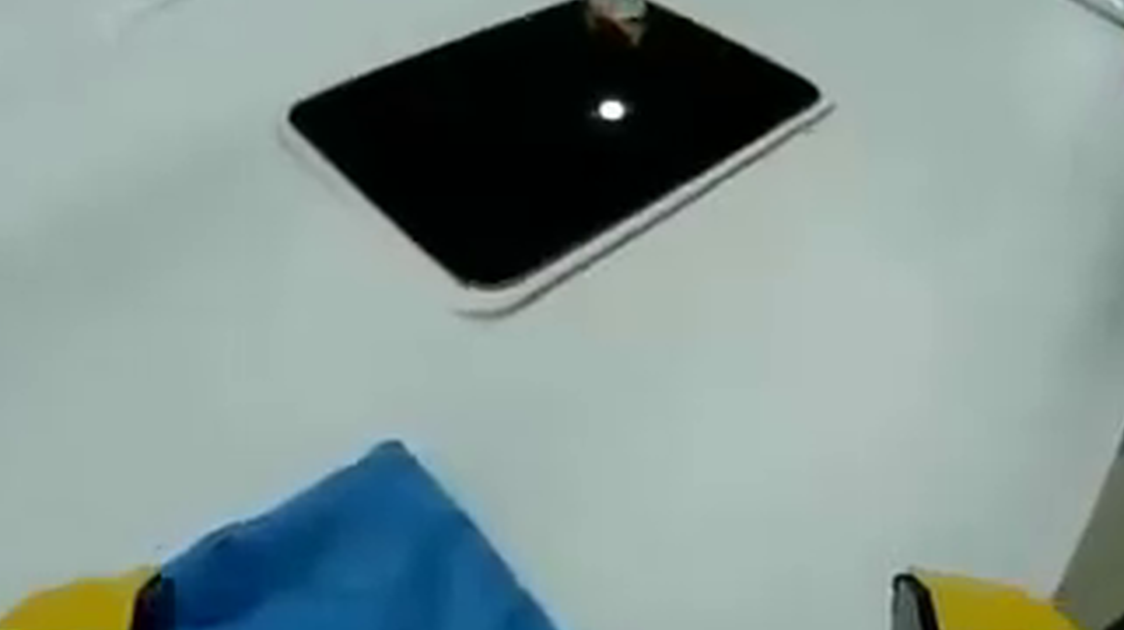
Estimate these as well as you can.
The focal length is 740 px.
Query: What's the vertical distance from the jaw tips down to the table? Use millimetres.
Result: 71
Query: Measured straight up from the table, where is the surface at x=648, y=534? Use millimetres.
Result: 0
